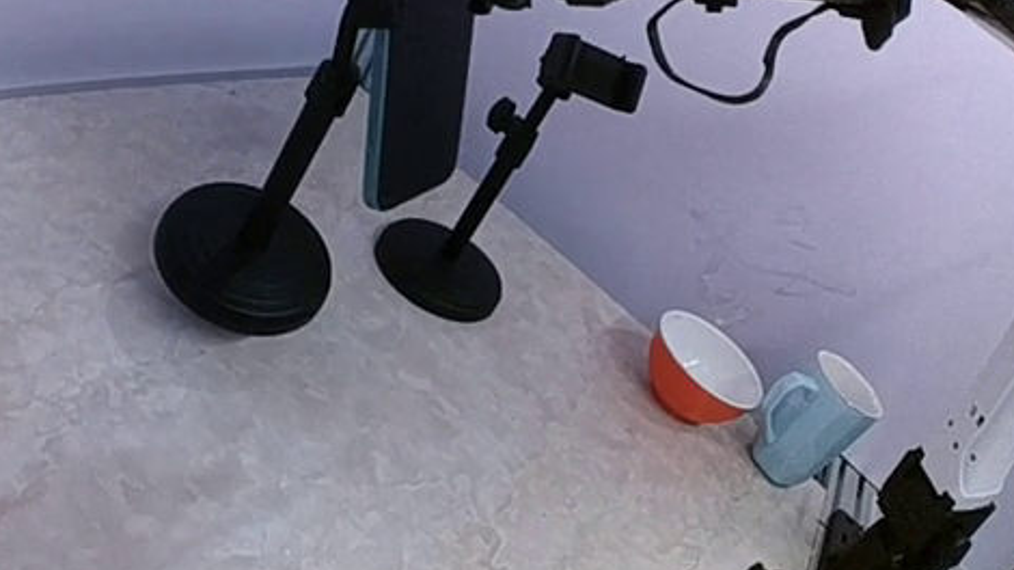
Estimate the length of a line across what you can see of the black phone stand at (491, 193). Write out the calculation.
Physical size: about 23.3 cm
Endpoints: (416, 302), (594, 48)
Size in pixels = sqrt((594 - 416)^2 + (302 - 48)^2) = 310 px
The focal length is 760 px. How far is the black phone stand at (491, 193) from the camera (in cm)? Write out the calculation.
Depth = focal length * physical size / size in pixels = 760 * 23.3 / 310 = 57.1 cm
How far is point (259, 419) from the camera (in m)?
0.426
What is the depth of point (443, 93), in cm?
34.8
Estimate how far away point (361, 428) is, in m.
0.458
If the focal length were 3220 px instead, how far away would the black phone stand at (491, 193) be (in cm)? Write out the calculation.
Depth = focal length * physical size / size in pixels = 3220 * 23.3 / 310 = 242.0 cm
